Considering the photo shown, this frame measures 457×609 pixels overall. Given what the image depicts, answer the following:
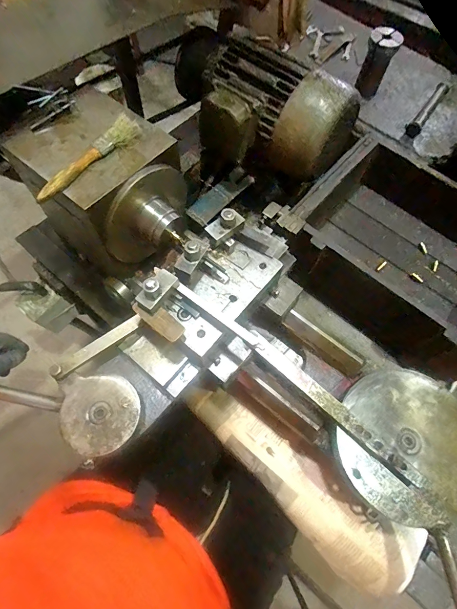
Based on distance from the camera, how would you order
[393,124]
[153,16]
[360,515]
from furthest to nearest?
[393,124]
[153,16]
[360,515]

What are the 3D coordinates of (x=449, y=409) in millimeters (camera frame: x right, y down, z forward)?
(302, 144, 450)

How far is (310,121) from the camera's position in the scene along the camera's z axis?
1.769 feet

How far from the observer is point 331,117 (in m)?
0.526

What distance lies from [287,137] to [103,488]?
0.646m

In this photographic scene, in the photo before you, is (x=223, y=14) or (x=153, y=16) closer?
(x=153, y=16)

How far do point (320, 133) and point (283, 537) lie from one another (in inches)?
26.34

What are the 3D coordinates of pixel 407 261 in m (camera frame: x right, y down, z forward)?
(0.369, -0.089, 0.678)

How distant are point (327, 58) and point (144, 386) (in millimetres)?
895

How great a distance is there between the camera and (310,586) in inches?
37.56

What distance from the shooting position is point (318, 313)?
0.662 metres

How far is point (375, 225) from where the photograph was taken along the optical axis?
0.716 metres

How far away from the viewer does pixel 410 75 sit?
0.789 meters

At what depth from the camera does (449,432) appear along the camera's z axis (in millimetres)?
437

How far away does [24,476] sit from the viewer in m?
1.238

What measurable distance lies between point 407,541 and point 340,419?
22.8 centimetres

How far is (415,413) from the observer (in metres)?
0.445

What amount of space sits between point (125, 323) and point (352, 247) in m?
0.487

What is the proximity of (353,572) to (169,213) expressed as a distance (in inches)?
22.86

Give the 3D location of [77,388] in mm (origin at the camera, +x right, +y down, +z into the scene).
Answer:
(-192, 107, 416)

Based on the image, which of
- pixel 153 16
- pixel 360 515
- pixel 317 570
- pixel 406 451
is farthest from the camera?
pixel 317 570

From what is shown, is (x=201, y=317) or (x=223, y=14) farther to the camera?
(x=223, y=14)

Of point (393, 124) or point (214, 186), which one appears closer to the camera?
point (214, 186)
